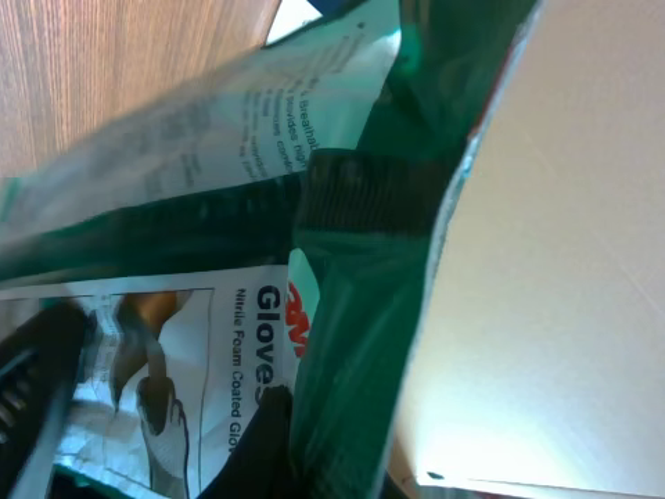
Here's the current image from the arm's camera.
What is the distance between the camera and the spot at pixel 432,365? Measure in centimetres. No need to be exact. 76 cm from the camera.
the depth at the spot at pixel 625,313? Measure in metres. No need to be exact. I'd say 0.50 m.
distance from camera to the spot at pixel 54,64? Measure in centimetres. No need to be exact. Estimated at 32 cm.
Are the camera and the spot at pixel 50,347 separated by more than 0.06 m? Yes
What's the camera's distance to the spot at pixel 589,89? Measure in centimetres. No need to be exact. 44 cm from the camera.
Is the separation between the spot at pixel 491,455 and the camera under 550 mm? No
